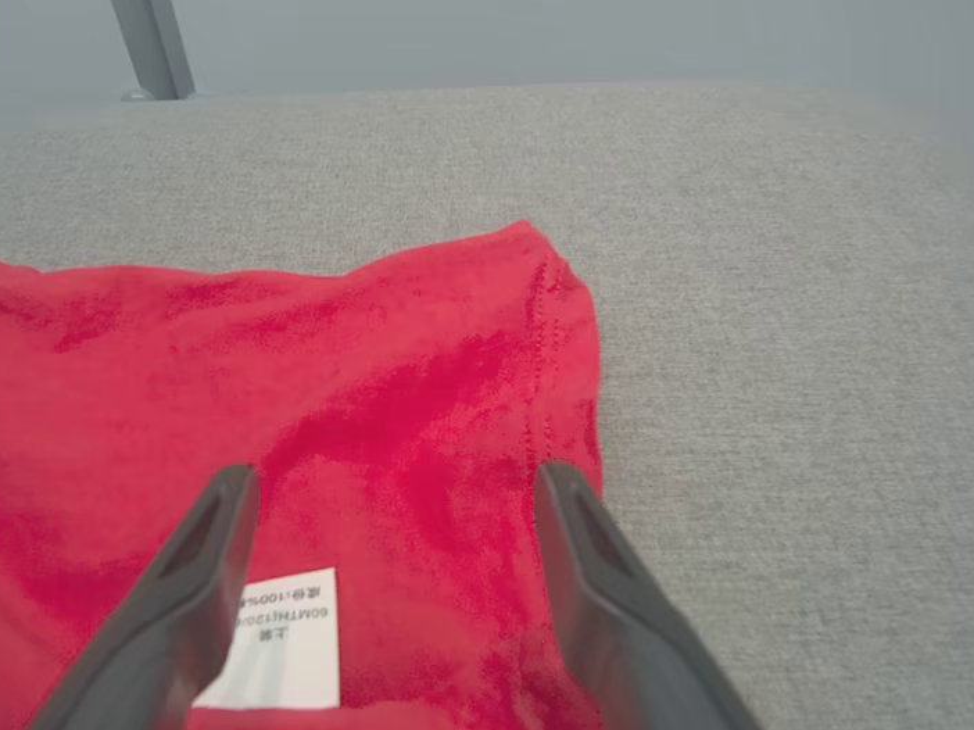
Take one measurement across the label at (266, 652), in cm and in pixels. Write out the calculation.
Actual span ≈ 2.5 cm
Edge pixels: (264, 581), (268, 708)
Span in the image = √((268 − 264)² + (708 − 581)²) = 127 px
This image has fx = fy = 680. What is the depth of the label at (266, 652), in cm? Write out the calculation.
Depth = focal length × actual span / span in the image = 680 × 2.5 / 127 = 13.4 cm
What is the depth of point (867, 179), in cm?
26.8
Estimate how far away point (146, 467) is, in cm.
16.9
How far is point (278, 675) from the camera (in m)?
0.127
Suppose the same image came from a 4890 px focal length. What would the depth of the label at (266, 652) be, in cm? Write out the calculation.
Depth = focal length × actual span / span in the image = 4890 × 2.5 / 127 = 96.3 cm
